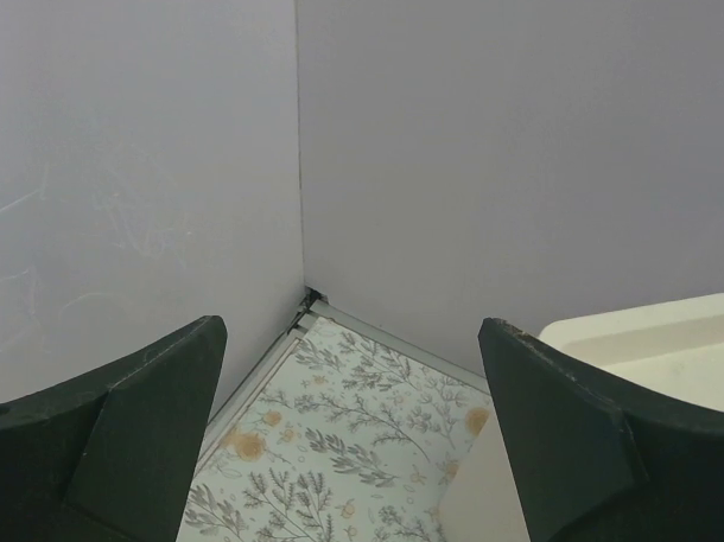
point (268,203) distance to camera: 19 inches
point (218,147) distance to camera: 15 inches
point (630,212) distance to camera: 15 inches
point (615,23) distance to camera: 12 inches
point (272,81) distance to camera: 16 inches
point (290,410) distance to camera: 20 inches
